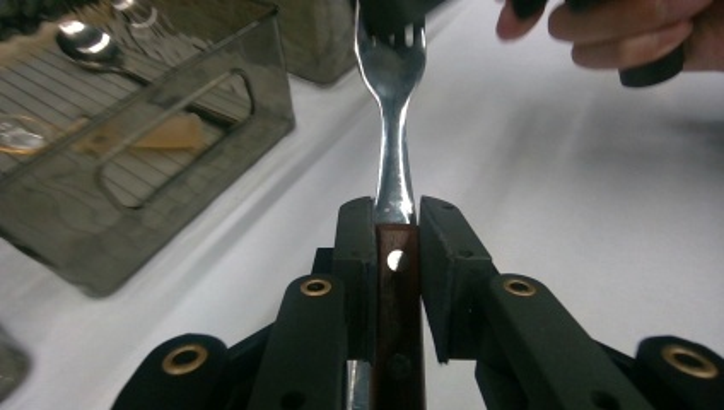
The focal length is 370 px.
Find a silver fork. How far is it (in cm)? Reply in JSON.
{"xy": [390, 55], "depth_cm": 11.2}
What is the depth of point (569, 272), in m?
0.181
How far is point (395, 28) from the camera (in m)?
0.105
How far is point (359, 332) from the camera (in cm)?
7.9
